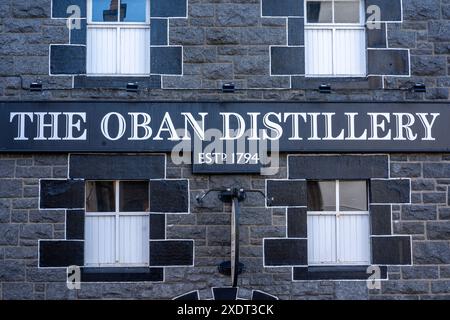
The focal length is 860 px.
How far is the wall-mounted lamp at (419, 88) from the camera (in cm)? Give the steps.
Edge pixels: (411, 88), (426, 88)
Real span: about 19.9 cm
Span in pixels = 426 - 411 = 15 px
Distance = focal length * real span / span in pixels = 860 * 19.9 / 15 = 1140.9 cm
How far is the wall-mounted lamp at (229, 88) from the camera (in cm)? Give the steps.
Edge pixels: (222, 87), (235, 87)
Real span: about 17.8 cm
Span in pixels = 235 - 222 = 13 px
Distance = focal length * real span / span in pixels = 860 * 17.8 / 13 = 1177.5 cm
